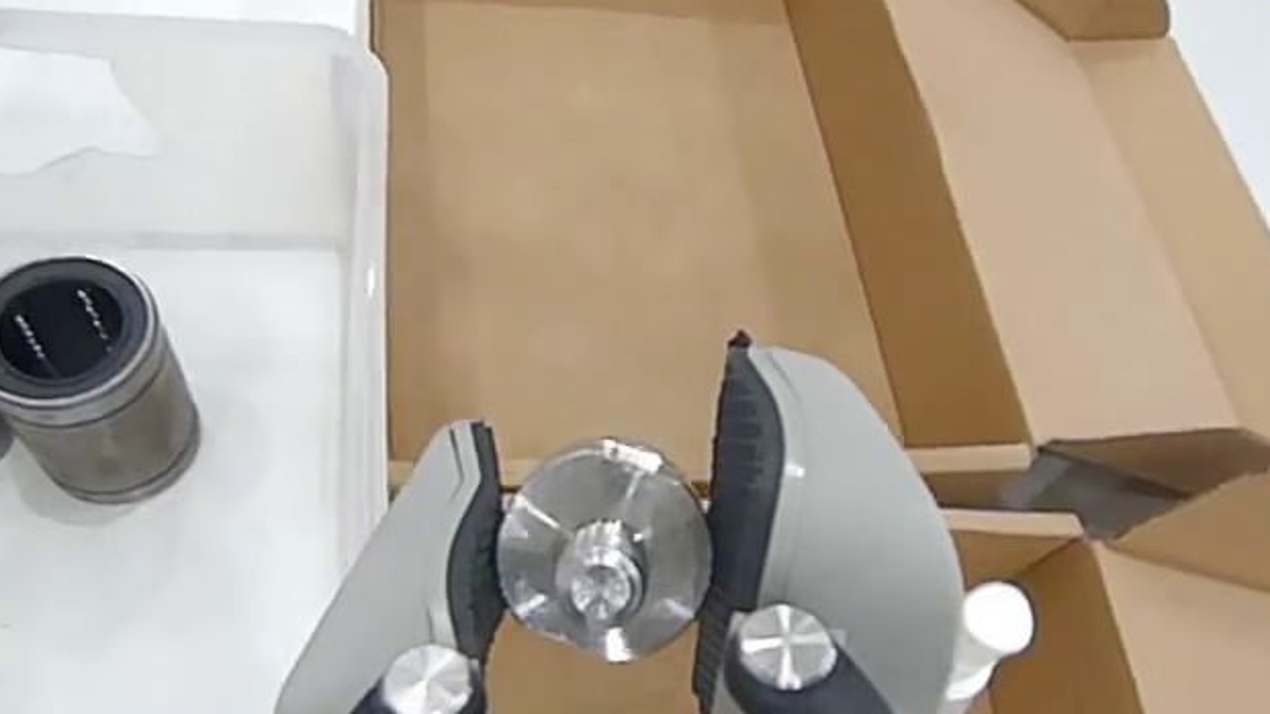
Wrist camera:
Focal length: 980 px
Prompt: What does the stubby cylindrical bearing at [43, 344] measure lengthwise? (in cm)
Response: About 7.9 centimeters.

Prompt: How far is the cardboard box at [880, 119] from me, looking through this camera? (in cm)
Response: About 41.8 centimeters.

